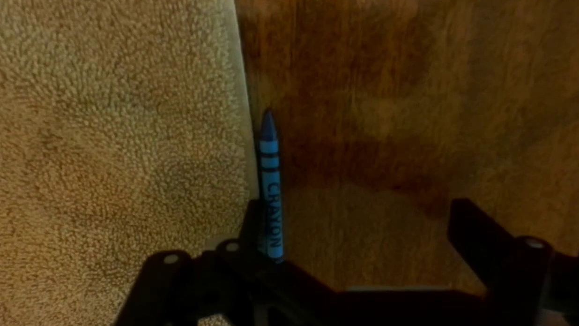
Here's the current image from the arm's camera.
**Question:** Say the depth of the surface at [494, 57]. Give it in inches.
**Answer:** 5.5

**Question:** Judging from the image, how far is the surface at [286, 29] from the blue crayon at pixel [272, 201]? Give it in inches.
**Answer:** 2.9

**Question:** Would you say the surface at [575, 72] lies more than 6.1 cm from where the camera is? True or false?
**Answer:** True

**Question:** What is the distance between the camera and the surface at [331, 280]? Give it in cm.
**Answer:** 17.4

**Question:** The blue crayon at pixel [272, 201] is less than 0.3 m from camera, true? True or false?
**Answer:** True

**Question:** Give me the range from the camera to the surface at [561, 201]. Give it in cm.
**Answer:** 16.2

